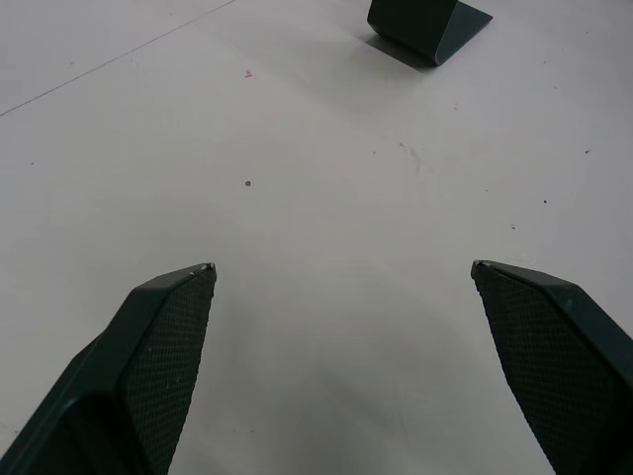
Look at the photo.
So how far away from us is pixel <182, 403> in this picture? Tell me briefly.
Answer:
Approximately 7.8 cm.
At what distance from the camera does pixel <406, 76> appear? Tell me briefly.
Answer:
Close to 26.7 cm.
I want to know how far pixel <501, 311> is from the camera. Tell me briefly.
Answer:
Looks like 8.9 cm.
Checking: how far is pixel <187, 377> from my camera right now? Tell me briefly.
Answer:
8.2 cm from the camera.
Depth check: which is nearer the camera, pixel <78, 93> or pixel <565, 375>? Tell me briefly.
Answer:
Pixel <565, 375> sits closer.
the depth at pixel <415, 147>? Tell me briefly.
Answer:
About 22.6 cm.
